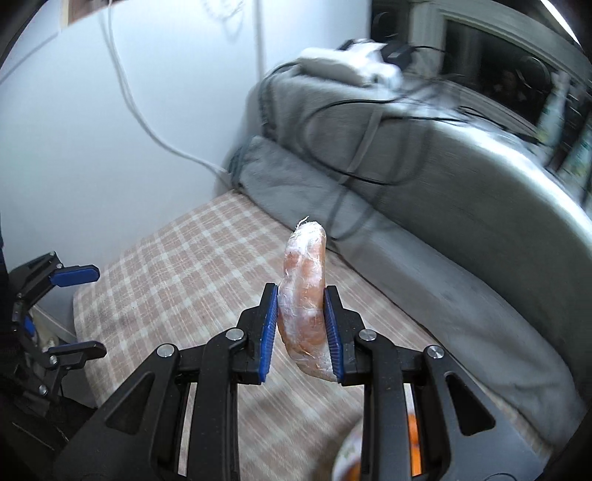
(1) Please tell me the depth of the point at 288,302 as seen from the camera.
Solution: 108 millimetres
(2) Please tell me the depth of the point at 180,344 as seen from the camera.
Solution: 222 millimetres
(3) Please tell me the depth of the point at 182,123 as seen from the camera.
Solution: 300 millimetres
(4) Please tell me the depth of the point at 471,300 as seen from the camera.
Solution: 187 millimetres
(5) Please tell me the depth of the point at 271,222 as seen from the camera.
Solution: 360 millimetres
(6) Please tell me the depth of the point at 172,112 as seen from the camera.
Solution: 275 millimetres
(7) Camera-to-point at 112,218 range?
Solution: 290 millimetres
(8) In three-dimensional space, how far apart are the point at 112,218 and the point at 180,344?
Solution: 243 millimetres
